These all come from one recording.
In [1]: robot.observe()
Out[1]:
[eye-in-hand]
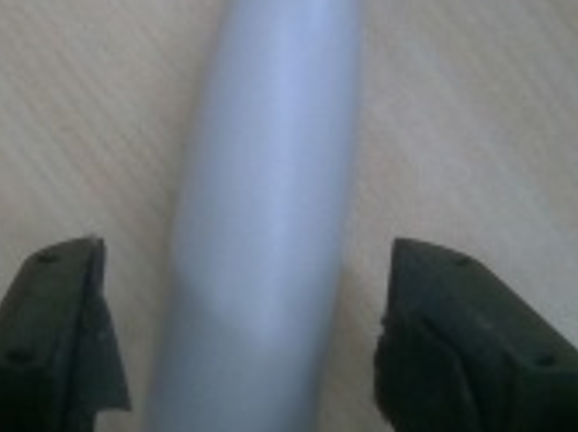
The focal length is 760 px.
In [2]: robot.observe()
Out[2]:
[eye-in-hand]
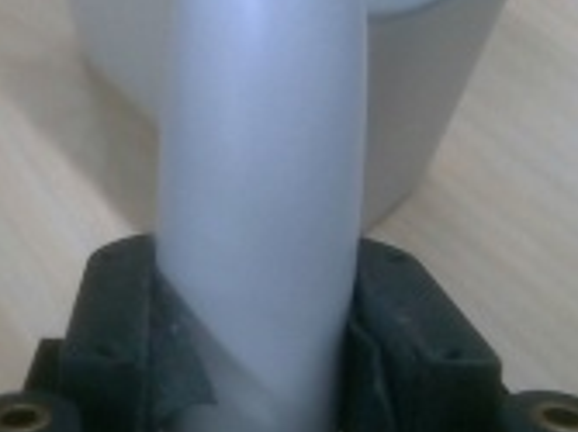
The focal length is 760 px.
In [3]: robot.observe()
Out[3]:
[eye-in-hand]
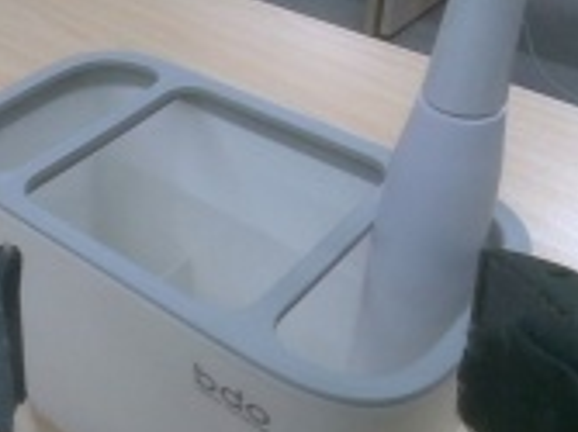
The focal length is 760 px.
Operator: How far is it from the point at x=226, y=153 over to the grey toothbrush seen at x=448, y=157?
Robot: about 9.6 cm
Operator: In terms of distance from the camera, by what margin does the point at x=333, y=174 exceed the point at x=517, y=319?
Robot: about 12.1 cm
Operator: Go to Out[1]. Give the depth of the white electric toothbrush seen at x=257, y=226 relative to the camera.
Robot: about 11.3 cm
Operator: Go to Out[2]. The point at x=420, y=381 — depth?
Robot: about 7.5 cm
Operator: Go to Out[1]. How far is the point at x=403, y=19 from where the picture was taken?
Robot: about 13.7 cm
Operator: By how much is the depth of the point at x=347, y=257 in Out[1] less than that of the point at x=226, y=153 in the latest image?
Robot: 10.2 cm
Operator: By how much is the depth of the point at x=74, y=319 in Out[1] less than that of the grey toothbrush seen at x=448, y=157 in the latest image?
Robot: 7.5 cm
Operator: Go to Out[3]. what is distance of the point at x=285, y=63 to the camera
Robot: about 46.7 cm
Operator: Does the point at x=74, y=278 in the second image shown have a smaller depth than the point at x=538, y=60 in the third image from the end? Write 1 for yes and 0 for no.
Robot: 0
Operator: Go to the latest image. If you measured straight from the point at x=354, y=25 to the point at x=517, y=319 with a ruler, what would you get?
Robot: about 180.6 cm
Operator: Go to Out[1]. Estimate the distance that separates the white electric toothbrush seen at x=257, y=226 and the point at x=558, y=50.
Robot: about 6.5 cm
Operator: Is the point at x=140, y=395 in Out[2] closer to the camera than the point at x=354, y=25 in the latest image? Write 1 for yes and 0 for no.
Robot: 1
